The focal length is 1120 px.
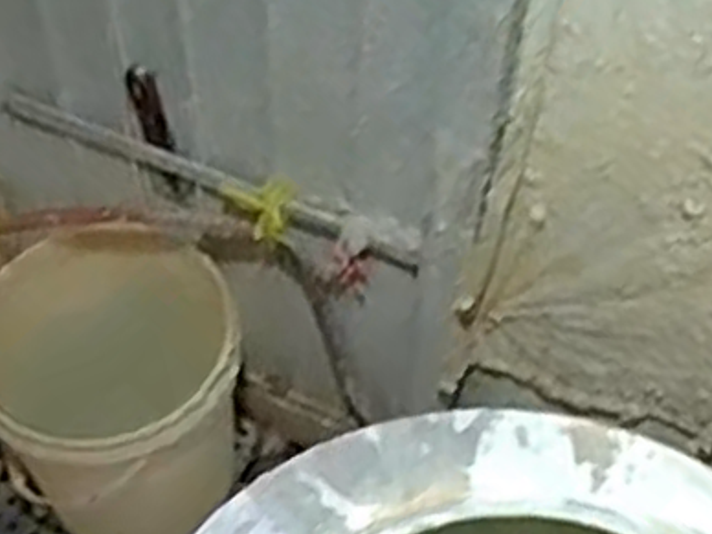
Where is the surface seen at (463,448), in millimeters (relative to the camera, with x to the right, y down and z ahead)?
(68, 115, 710)

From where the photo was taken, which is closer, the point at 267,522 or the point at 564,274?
the point at 267,522

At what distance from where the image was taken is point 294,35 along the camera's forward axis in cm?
110.1

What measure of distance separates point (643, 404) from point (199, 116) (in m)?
0.613

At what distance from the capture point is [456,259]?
3.991 feet

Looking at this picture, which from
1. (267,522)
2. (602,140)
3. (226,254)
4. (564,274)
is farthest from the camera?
(226,254)

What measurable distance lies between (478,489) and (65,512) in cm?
84.4

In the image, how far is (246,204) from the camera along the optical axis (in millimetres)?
1324

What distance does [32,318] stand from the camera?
1.462m

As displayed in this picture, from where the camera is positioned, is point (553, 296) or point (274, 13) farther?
point (553, 296)

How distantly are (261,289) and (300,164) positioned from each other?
380mm

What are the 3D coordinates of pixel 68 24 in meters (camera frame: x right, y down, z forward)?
(-0.334, -0.281, 1.308)

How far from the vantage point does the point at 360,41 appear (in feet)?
3.507

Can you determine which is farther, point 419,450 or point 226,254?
point 226,254

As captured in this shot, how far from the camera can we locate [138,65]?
1252 millimetres

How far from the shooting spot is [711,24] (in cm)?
89.3

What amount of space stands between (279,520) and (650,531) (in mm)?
218

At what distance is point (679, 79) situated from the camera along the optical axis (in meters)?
0.951

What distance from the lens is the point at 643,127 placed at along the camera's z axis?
101.3cm

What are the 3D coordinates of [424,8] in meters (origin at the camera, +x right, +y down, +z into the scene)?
(0.060, -0.227, 0.987)

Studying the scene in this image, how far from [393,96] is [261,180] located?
0.240 m

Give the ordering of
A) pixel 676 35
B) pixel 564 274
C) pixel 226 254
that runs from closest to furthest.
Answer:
1. pixel 676 35
2. pixel 564 274
3. pixel 226 254

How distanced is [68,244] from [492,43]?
0.699m
